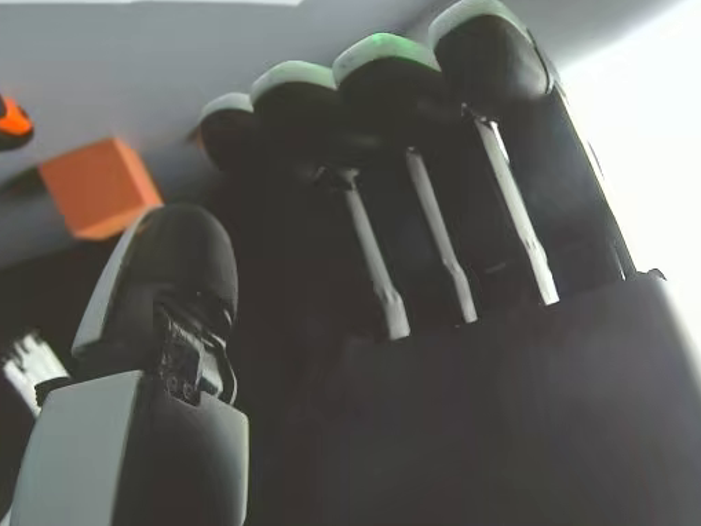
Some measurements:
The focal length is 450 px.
Q1. I'd like the distance from the camera to the spot at pixel [419, 3]. Tell me briefly.
A1. Depth: 35.7 centimetres.

Q2. Which sits further from the lens, the spot at pixel [284, 44] or the spot at pixel [186, 146]? Tell me briefly.
A2. Looks like the spot at pixel [186, 146].

Q3. How much is the distance from the spot at pixel [419, 3] to the spot at pixel [135, 189]? Tell me briefly.
A3. It comes to 26.6 centimetres.

